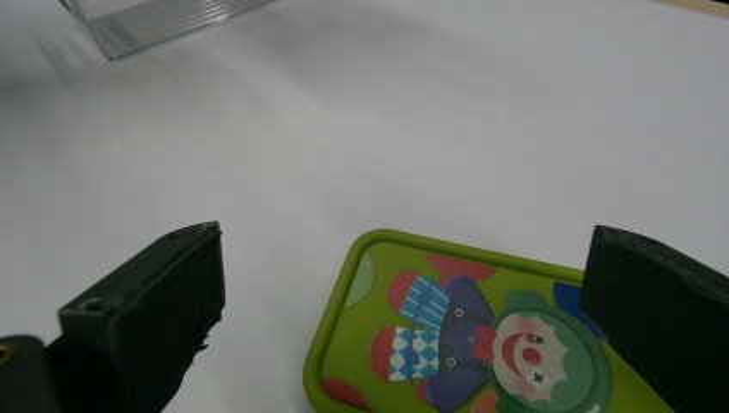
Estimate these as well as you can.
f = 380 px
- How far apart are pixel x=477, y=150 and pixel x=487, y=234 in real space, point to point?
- roughly 5.7 cm
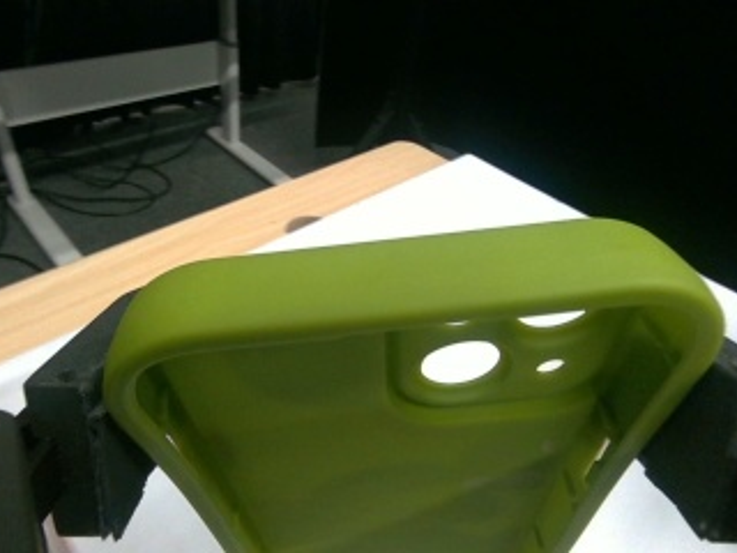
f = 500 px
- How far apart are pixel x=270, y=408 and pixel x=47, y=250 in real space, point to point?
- roughly 152.4 cm
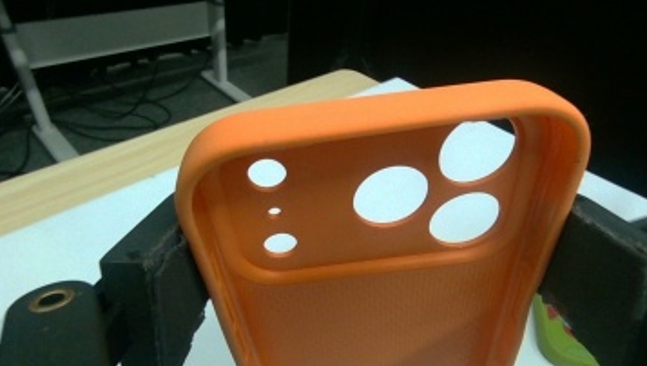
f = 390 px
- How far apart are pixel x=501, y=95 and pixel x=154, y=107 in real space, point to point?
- roughly 184.9 cm
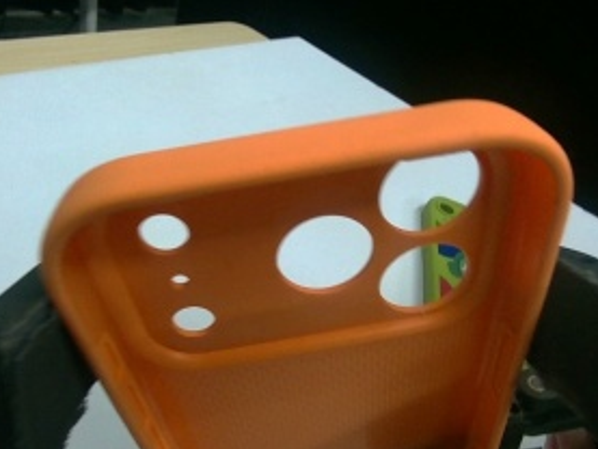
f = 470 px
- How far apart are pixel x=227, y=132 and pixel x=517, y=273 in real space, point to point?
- roughly 31.7 cm
